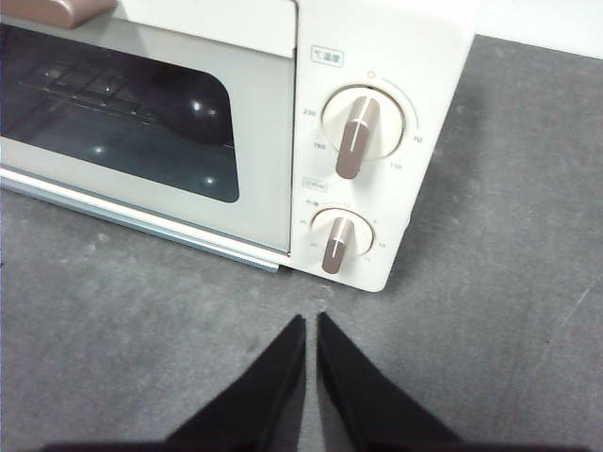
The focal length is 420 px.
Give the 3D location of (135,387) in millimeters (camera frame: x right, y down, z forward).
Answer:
(-104, 98, 256)

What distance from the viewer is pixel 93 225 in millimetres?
334

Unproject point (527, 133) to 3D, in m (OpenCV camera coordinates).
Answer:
(0.228, -0.096, 0.446)

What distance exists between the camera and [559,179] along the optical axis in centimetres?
40.1

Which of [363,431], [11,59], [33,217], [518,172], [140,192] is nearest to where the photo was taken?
[363,431]

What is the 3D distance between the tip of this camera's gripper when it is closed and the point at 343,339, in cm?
2.2

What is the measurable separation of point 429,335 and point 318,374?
19.9 centimetres

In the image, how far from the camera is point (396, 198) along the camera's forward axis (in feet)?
0.686

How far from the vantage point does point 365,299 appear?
304 mm

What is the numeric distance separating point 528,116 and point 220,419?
0.493 m

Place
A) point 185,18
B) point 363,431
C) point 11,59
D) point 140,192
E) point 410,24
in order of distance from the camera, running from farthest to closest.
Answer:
1. point 140,192
2. point 11,59
3. point 185,18
4. point 410,24
5. point 363,431

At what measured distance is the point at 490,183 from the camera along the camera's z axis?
0.391m

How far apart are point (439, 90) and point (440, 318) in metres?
0.184

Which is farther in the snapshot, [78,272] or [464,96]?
[464,96]

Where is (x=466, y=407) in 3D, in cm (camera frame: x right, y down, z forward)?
(9.6, 11.1, 25.9)

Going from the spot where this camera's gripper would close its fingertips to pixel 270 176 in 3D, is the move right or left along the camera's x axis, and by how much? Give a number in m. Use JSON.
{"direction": "left", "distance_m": 0.022}

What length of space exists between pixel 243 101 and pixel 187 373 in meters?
0.169

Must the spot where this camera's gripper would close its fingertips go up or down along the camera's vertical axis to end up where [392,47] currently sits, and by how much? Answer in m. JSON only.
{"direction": "up", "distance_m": 0.095}

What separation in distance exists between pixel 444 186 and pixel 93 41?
11.58 inches

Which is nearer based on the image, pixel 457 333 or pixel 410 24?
pixel 410 24

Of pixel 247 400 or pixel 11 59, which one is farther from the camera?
pixel 11 59

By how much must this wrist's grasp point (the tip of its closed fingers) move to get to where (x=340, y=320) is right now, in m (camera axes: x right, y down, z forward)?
(0.021, 0.037, 0.169)

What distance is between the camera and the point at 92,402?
0.249m

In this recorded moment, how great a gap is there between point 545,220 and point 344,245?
0.767 feet

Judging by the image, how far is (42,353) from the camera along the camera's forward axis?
266 mm

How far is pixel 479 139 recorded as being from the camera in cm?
43.4

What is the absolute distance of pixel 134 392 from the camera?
0.254 metres
